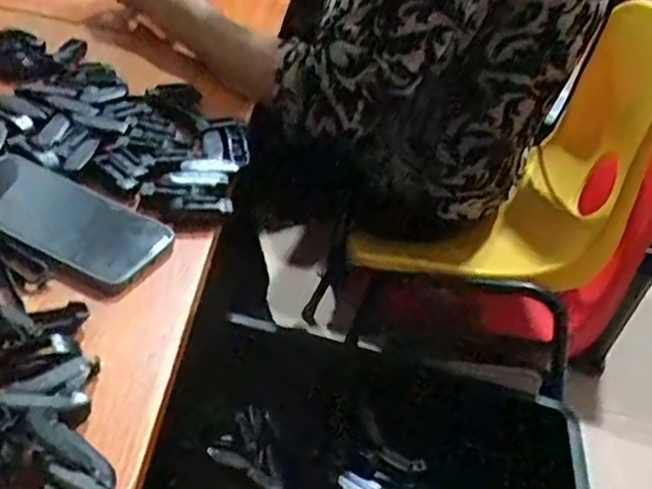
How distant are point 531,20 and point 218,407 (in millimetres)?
569

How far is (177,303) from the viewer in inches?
19.08

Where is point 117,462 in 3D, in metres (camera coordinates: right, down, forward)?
(-0.113, 0.118, 0.375)

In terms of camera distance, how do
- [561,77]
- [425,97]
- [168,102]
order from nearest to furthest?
1. [168,102]
2. [425,97]
3. [561,77]

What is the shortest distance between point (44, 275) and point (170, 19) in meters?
0.418

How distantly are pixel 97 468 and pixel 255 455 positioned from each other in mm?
497

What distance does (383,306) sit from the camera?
0.903 metres

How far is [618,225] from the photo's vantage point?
976mm

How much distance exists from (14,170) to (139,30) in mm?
340

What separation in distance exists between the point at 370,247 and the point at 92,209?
1.434ft

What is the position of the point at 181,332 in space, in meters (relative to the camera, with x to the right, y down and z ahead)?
(-0.097, 0.059, 0.466)

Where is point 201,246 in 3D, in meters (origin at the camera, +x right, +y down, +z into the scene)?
(-0.095, 0.002, 0.531)

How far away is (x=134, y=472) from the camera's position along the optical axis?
374 millimetres

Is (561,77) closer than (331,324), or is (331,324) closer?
(561,77)

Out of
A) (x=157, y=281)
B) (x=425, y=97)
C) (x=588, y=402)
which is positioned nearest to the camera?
(x=157, y=281)

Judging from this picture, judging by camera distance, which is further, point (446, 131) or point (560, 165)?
point (560, 165)

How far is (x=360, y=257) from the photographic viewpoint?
0.908 m

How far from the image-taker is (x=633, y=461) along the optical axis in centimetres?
130.0

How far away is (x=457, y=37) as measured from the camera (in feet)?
2.414

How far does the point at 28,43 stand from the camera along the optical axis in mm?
711

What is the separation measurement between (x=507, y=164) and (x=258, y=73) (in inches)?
13.71

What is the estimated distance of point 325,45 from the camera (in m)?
0.689

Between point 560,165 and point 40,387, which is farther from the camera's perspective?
point 560,165
